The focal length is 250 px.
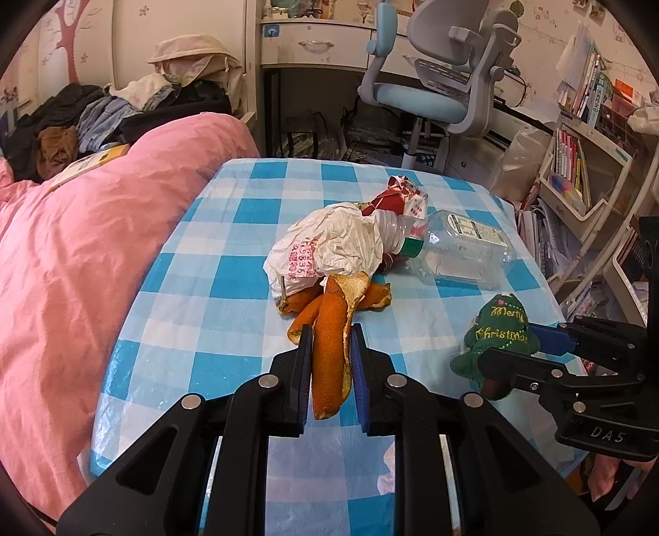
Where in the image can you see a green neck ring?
[412, 247]

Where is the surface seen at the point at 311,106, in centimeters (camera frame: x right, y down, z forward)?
(-9.8, -94.8, 126.9)

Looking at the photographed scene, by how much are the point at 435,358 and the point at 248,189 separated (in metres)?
0.312

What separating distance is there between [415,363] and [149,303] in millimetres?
243

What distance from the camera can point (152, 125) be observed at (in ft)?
1.483

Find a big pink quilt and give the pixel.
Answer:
(82, 255)

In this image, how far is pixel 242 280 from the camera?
22.9 centimetres

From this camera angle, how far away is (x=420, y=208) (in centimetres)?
27.5

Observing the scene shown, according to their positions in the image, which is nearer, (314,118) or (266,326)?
(266,326)

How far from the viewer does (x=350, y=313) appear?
11.7 centimetres

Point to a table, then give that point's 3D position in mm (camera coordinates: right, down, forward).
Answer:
(215, 288), at (-104, 19, 218)

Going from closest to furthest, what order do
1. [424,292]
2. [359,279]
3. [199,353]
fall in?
1. [359,279]
2. [199,353]
3. [424,292]

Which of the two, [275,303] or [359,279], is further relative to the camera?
[275,303]

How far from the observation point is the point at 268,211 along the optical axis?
30.4 cm

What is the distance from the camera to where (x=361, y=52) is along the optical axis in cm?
69.3

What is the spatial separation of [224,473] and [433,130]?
1568mm

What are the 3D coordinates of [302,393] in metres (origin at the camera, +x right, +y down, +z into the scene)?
(-0.008, 0.041, 0.076)

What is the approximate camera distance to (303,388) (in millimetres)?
78

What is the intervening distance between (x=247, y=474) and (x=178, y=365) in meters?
0.159

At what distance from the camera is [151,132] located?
0.423 m
